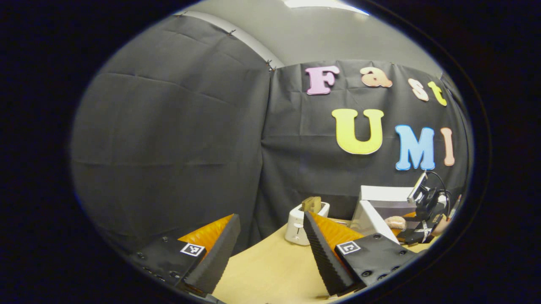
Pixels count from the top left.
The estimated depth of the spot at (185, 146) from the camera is 54 cm.
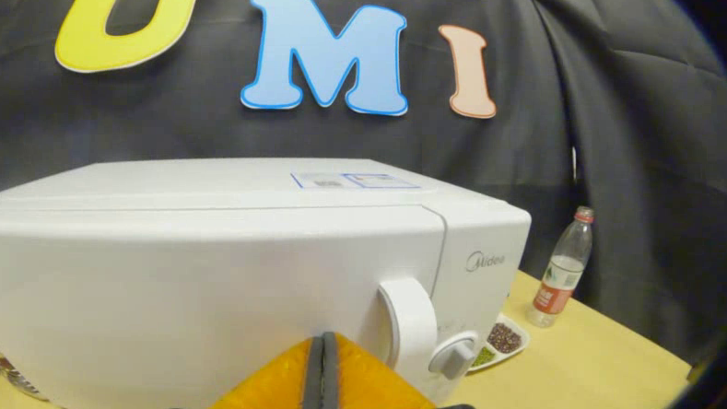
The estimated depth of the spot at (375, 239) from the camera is 13 cm.
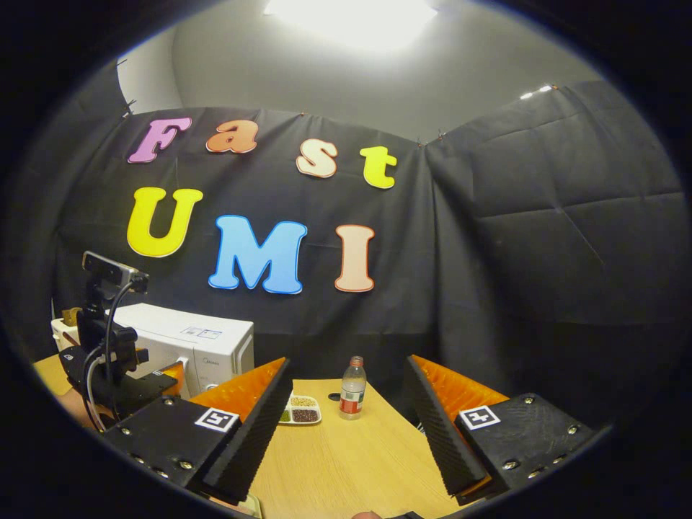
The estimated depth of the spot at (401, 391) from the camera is 83 cm.
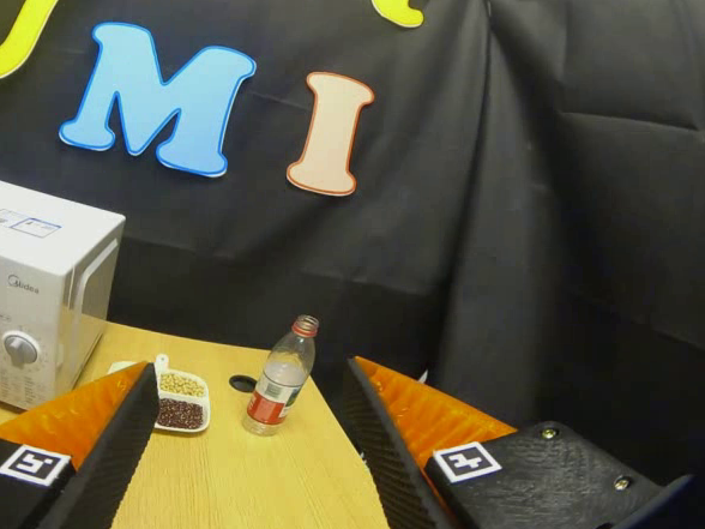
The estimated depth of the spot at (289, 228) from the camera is 77 cm.
